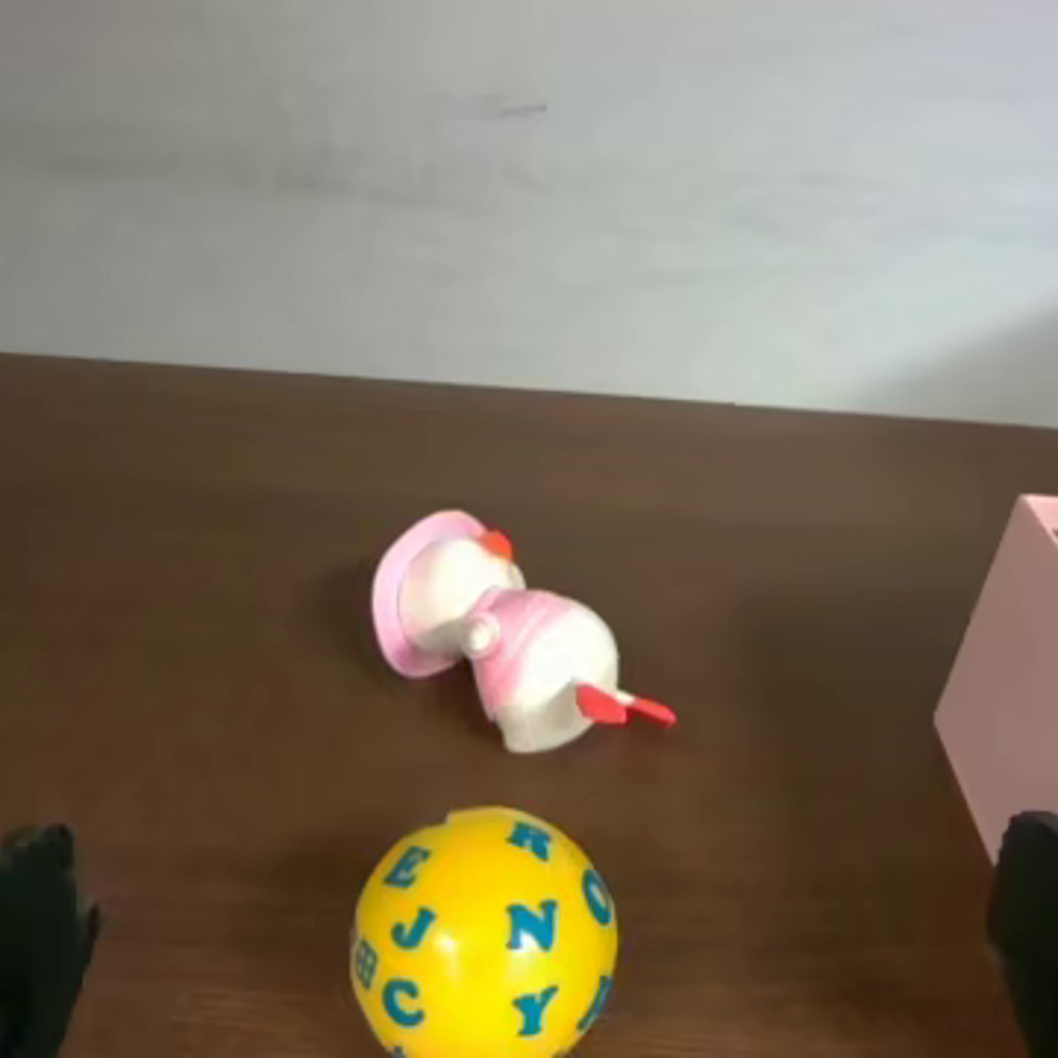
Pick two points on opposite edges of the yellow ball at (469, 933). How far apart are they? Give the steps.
True size ≈ 6.5 cm
Opposite edges: (354, 933), (615, 933)
Apparent size = 615 - 354 = 261 px
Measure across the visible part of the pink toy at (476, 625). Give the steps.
True size ≈ 10.0 cm
Opposite edges: (388, 550), (589, 722)
Apparent size = √((589 - 388)² + (722 - 550)²) = 265 px
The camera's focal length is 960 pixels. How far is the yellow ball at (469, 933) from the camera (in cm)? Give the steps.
Distance from the camera = focal length · true size / apparent size = 960 · 6.5 / 261 = 23.9 cm
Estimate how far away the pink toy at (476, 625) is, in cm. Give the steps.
Distance from the camera = focal length · true size / apparent size = 960 · 10.0 / 265 = 36.2 cm
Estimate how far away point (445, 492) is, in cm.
49.9
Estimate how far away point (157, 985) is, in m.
0.258
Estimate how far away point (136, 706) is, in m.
0.349
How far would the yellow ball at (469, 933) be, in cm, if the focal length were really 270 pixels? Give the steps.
Distance from the camera = focal length · true size / apparent size = 270 · 6.5 / 261 = 6.7 cm
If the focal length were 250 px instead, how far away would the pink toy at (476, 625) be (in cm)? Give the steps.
Distance from the camera = focal length · true size / apparent size = 250 · 10.0 / 265 = 9.4 cm
